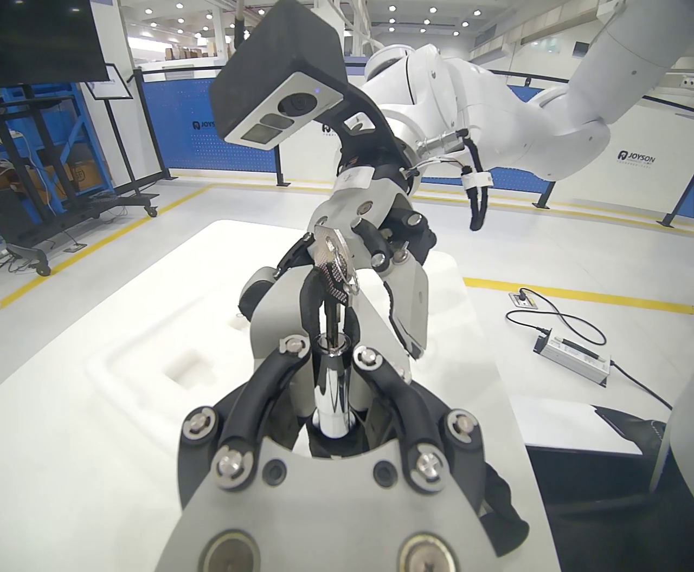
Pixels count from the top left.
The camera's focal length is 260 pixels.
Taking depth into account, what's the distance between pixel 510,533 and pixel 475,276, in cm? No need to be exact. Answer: 173 cm
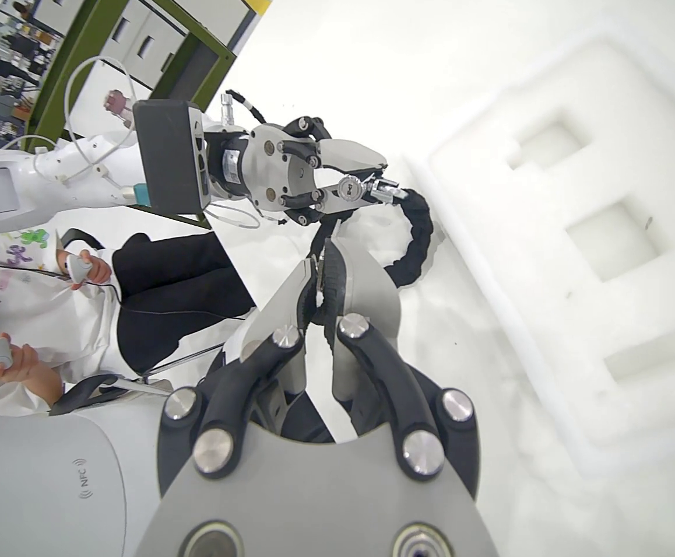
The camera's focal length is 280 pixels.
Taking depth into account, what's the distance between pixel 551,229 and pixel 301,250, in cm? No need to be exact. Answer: 28 cm
